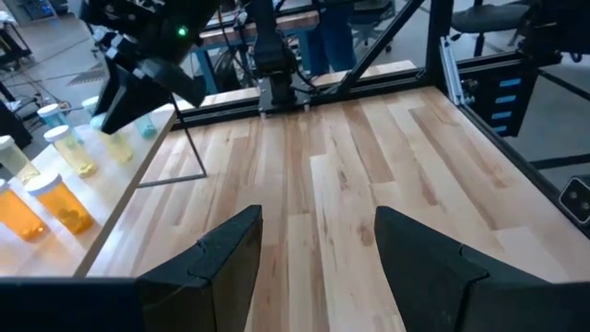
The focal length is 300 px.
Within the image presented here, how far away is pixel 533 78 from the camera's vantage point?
0.685m

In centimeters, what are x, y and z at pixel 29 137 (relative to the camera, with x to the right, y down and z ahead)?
(-265.9, -30.5, 294.2)

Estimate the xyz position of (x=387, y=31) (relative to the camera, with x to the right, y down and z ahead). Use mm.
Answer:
(189, -285, 620)

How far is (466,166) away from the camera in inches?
18.49

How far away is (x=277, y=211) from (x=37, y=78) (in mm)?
5547

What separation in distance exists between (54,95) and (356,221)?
476.0cm

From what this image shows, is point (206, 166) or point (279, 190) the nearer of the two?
point (279, 190)

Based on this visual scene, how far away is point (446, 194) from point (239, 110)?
0.507 metres

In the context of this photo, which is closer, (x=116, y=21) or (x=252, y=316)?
(x=116, y=21)

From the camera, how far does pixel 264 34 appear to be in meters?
0.622

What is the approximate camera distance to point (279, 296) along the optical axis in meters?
0.358

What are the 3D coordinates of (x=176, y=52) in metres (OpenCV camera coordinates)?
(-0.130, -0.126, 0.321)

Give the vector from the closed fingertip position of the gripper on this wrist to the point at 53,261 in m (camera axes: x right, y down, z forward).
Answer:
(-0.228, 0.064, 0.155)

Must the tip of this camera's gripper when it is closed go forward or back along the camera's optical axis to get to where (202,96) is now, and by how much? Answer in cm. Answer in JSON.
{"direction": "forward", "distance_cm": 22.6}

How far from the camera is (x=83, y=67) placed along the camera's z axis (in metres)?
4.401

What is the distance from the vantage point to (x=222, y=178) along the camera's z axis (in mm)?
559

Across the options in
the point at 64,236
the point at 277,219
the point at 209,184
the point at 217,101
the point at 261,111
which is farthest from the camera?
the point at 217,101

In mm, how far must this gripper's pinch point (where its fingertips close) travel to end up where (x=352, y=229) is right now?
321

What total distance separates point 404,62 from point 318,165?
474 millimetres

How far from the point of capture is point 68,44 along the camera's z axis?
521.4cm

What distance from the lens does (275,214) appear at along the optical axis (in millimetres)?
464

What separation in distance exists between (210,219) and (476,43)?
2.325m

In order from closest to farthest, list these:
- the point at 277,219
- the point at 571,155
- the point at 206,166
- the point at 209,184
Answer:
the point at 277,219
the point at 209,184
the point at 206,166
the point at 571,155

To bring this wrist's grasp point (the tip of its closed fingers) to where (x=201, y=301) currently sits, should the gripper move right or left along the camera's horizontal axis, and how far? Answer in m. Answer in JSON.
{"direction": "left", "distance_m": 0.027}

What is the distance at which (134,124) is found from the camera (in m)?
0.461

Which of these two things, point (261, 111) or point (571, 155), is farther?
point (571, 155)

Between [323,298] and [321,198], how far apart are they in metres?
0.163
